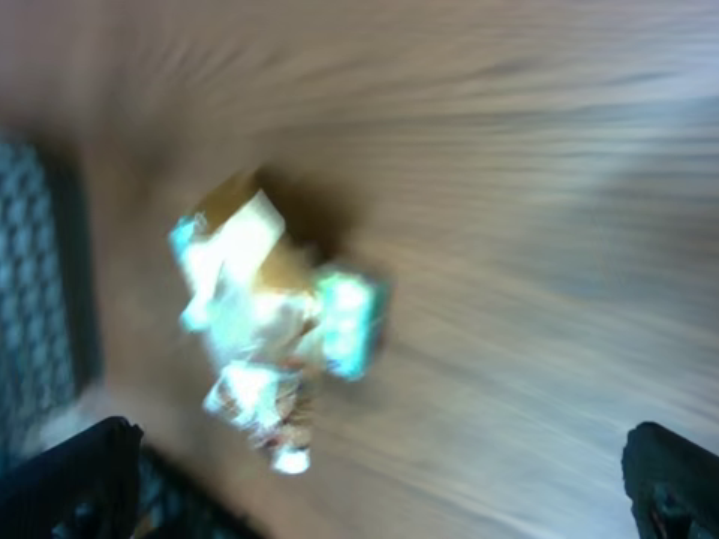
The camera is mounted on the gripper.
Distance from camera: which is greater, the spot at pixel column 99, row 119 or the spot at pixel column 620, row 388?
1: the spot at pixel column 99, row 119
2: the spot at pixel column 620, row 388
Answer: 1
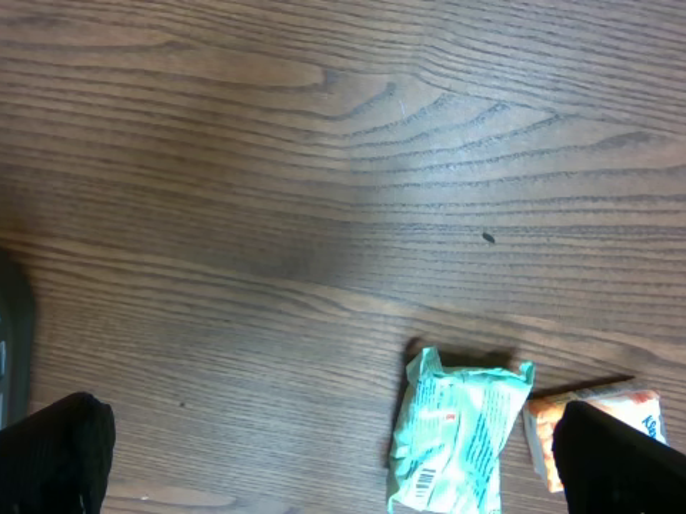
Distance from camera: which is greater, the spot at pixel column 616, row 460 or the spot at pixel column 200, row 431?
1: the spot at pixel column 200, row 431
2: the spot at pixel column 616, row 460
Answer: 1
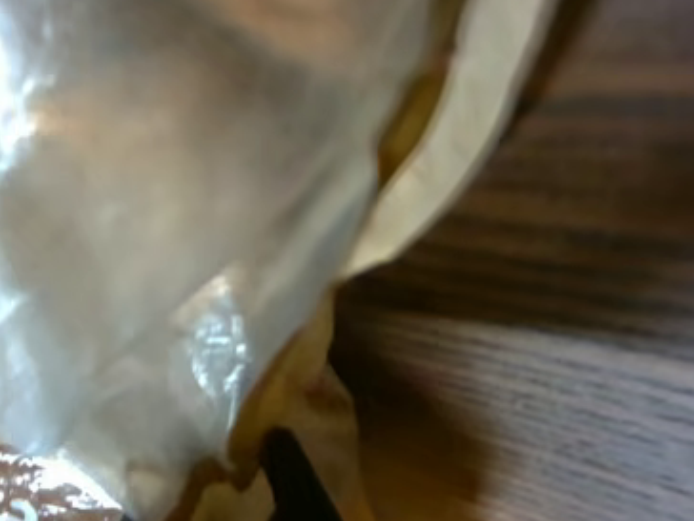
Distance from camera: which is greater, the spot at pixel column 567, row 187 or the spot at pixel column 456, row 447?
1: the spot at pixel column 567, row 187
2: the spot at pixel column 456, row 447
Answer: 2
